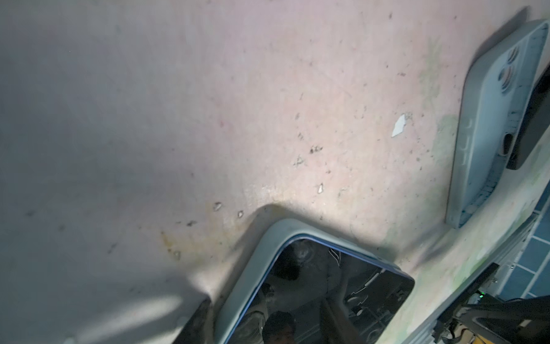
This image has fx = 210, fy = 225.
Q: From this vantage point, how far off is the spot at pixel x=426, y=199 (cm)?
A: About 17.2 centimeters
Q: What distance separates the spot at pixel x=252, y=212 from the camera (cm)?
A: About 8.8 centimeters
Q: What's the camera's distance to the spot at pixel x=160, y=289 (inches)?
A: About 3.0 inches
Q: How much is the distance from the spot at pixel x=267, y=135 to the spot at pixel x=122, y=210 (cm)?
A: About 5.4 centimeters
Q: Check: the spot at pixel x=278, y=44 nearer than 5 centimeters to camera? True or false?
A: False
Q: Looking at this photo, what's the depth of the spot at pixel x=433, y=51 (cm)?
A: About 11.9 centimeters
